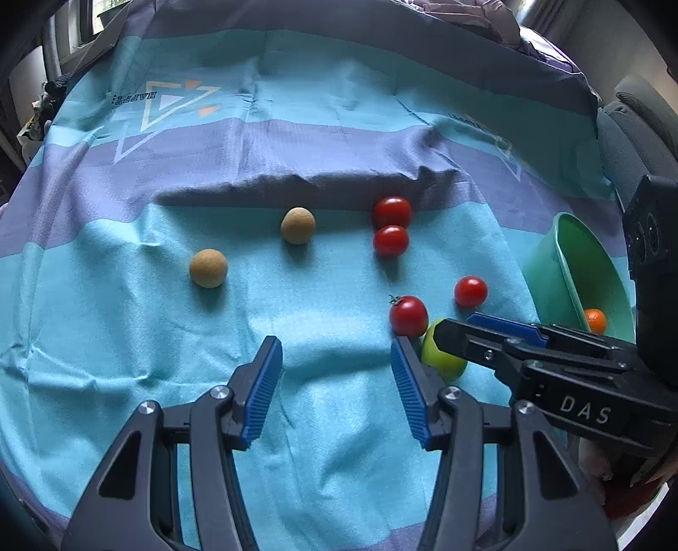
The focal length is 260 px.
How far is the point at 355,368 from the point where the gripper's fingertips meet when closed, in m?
0.04

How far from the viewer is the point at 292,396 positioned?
0.468 ft

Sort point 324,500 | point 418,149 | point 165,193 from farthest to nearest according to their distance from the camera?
point 418,149
point 165,193
point 324,500

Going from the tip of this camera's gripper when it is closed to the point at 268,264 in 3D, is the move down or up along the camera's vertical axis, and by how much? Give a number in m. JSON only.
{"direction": "up", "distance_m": 0.044}

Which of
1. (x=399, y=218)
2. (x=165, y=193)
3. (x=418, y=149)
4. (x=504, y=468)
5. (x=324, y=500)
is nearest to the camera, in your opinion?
(x=504, y=468)

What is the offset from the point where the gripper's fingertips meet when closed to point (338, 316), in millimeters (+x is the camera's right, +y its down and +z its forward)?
(-1, -9, 42)

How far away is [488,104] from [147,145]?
2.115ft

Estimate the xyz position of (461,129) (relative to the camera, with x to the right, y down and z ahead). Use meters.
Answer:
(0.202, -0.246, 0.347)

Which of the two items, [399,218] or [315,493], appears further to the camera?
[399,218]

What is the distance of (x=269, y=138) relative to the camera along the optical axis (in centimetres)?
24.0

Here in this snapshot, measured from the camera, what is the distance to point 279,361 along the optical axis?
0.369ft

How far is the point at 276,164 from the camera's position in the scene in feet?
0.62

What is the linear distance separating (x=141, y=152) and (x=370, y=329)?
0.982ft

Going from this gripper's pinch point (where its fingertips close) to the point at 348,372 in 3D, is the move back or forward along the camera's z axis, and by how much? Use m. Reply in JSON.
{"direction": "forward", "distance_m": 0.027}

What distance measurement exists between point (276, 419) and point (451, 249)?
0.645 feet

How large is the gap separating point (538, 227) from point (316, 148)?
0.32 metres

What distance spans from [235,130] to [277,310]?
207 millimetres

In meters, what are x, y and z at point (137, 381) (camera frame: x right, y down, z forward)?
(-0.107, 0.055, 0.098)

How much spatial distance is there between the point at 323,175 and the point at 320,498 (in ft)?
0.71

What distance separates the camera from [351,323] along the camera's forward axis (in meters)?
0.17

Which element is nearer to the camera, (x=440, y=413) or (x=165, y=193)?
(x=440, y=413)

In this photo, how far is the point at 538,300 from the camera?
0.17m

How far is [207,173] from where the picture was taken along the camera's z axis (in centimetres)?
19.5

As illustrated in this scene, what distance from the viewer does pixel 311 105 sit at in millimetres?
294

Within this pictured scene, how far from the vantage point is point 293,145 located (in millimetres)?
240

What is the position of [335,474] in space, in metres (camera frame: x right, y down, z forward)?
(-0.002, 0.108, 0.113)

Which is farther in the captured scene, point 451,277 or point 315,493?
point 451,277
